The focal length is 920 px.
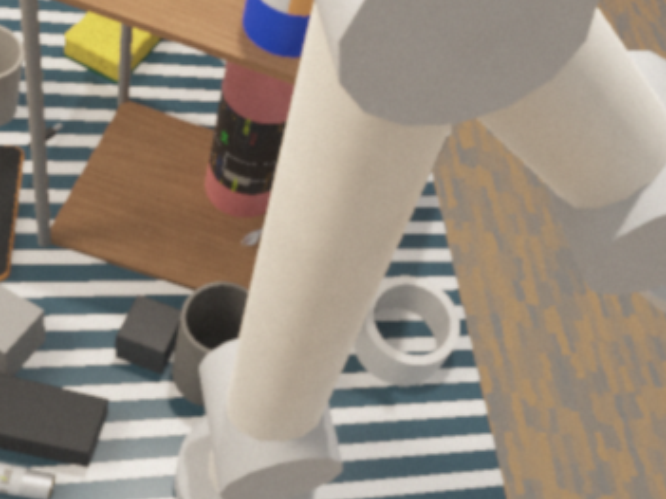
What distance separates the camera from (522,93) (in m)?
0.33

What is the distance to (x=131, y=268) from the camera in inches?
34.93

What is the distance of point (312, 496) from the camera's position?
0.78m

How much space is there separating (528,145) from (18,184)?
2.109 feet

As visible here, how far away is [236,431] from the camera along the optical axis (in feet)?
2.13

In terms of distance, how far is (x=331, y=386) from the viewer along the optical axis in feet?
1.94

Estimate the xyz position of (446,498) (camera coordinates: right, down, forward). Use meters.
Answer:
(0.102, 0.223, 0.834)

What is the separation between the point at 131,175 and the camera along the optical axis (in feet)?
3.08

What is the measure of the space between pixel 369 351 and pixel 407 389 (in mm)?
56

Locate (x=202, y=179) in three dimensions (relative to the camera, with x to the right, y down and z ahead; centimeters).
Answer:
(-13.3, -7.2, 95.3)

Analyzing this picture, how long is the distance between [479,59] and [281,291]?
0.21m

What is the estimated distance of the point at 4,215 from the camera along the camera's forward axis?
88.4 cm

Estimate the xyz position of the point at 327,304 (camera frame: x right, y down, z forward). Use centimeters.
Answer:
(-0.3, 2.8, 47.5)

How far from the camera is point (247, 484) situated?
2.149 ft

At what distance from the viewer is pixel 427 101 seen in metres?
0.32
